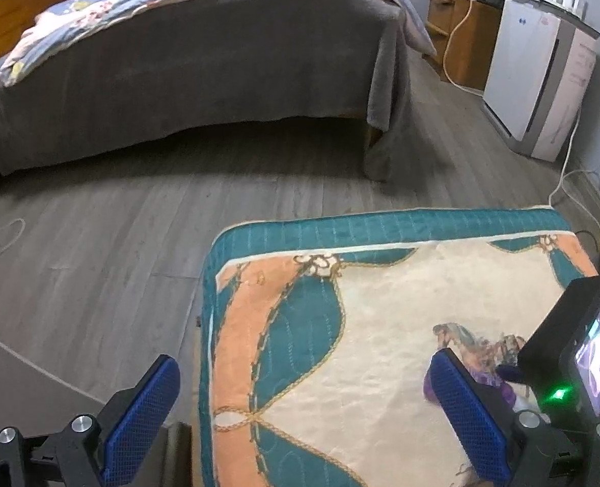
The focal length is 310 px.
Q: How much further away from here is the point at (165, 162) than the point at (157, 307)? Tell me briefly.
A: The point at (165, 162) is 31.7 centimetres farther back.
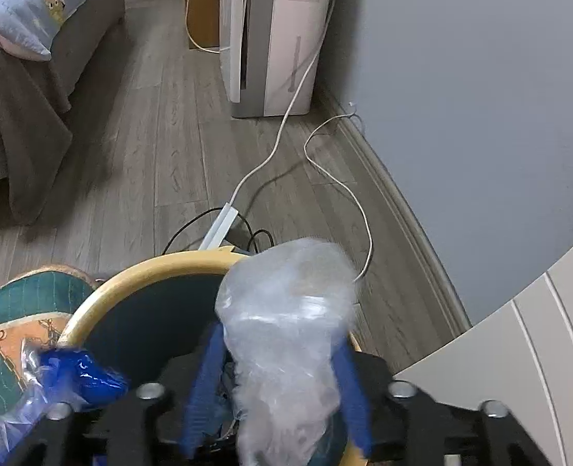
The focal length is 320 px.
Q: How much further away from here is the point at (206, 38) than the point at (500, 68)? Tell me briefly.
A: The point at (206, 38) is 88.1 centimetres farther back.
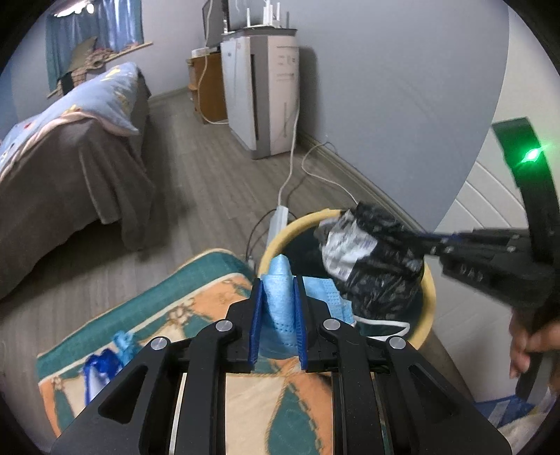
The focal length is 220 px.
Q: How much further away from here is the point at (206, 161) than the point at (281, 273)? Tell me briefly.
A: The point at (206, 161) is 84.1 centimetres farther back.
